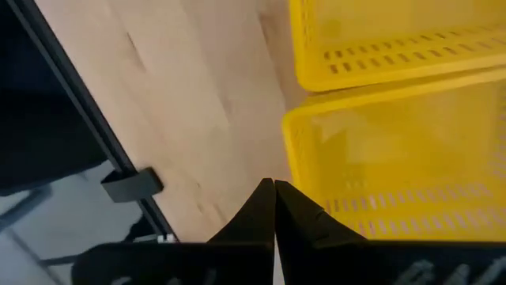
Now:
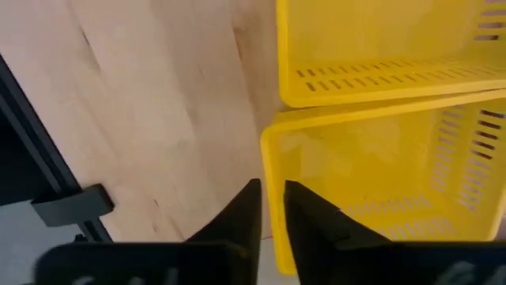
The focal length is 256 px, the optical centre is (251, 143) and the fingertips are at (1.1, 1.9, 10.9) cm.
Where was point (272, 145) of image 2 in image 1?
[293, 131]
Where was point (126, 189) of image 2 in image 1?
[172, 172]
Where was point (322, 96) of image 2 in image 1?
[343, 78]
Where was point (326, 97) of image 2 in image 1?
[346, 79]
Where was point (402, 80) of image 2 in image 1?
[441, 54]
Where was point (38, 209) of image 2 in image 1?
[106, 187]
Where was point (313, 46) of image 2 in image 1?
[340, 26]
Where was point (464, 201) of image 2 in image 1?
out of view
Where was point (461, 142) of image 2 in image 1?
out of view
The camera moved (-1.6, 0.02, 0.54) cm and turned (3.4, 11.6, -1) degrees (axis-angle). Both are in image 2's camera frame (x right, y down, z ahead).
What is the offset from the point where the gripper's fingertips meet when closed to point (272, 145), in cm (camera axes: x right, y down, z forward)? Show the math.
Match in image 1: (293, 131)
Lens distortion: small
With the camera's turn undone = (293, 131) rotated by (-3.4, -11.6, 1) degrees = (241, 147)
Disparity in x = 241 − 272 = -31 px
Pixels from centre = 241 − 251 = -10 px
Depth = (focal length × move right − pixels from centre × move ahead) / disparity = (256 × (-1.6) − (-10) × 0.54) / (-31) = (-409.6 − (-5.4)) / (-31) = -404.2 / (-31) = 13.0 cm
Right of the camera = (x − centre x) × depth / focal length = (272 − 251) × 13.0 / 256 = 1.1 cm
Down from the camera = (y − centre y) × depth / focal length = (145 − 143) × 13.0 / 256 = 0.1 cm
Offset = (right, down, depth) − fingertips = (1.1, 0.1, 13.0) − (1.1, 1.9, 10.9) = (0.0, -1.8, 2.1) cm
If I closed now, would that point be between the fingertips? no
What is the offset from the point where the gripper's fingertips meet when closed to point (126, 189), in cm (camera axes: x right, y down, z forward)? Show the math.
Match in image 1: (172, 172)
Lens distortion: small
With the camera's turn undone = (172, 172) rotated by (-3.4, -11.6, 1) degrees = (109, 189)
Disparity in x = 109 − 126 = -17 px
Pixels from centre = 109 − 251 = -142 px
Depth = (focal length × move right − pixels from centre × move ahead) / disparity = (256 × (-1.6) − (-142) × 0.54) / (-17) = (-409.6 − (-76.68)) / (-17) = -332.92 / (-17) = 19.6 cm
Right of the camera = (x − centre x) × depth / focal length = (126 − 251) × 19.6 / 256 = -9.6 cm
Down from the camera = (y − centre y) × depth / focal length = (189 − 143) × 19.6 / 256 = 3.5 cm
Offset = (right, down, depth) − fingertips = (-9.6, 3.5, 19.6) − (1.1, 1.9, 10.9) = (-10.7, 1.6, 8.7) cm
If I closed now, would that point be between the fingertips? no
